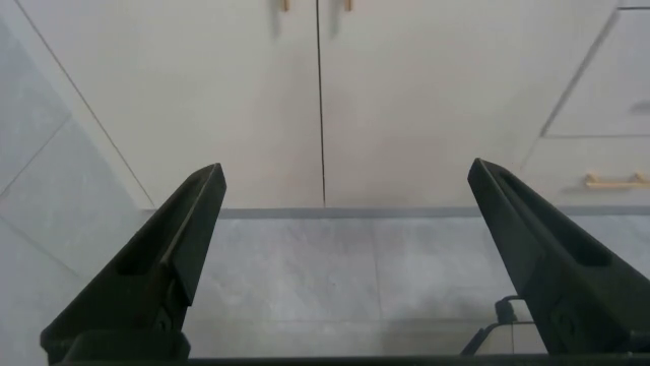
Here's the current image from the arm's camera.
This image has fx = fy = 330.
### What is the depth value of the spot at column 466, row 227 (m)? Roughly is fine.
approximately 0.81 m

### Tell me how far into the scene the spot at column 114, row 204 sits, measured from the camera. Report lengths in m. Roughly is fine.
approximately 0.61 m

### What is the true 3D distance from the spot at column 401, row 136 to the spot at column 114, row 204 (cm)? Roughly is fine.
approximately 53 cm

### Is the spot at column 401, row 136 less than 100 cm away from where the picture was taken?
yes

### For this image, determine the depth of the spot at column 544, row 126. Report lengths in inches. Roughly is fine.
approximately 22 in

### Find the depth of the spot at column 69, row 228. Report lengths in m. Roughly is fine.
approximately 0.52 m

